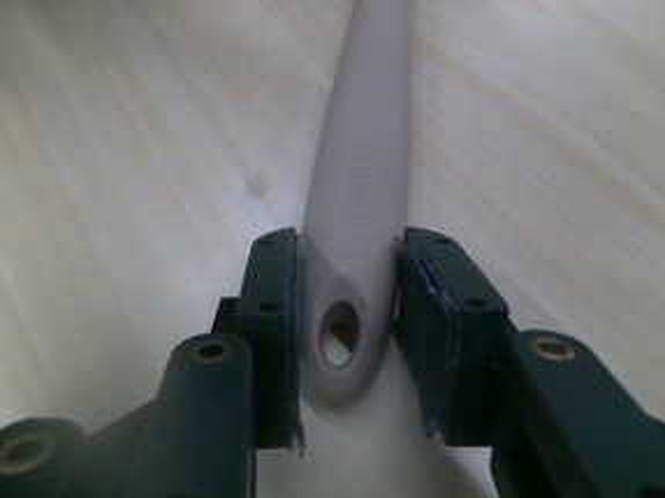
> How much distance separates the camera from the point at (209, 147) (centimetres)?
13.4 cm
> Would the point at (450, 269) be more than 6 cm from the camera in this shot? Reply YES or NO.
YES
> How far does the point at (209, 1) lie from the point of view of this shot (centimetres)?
16.4 cm
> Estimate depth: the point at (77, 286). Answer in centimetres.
11.6 cm
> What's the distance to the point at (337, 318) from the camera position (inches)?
3.5 in
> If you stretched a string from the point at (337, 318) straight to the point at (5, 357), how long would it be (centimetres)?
7.7 cm
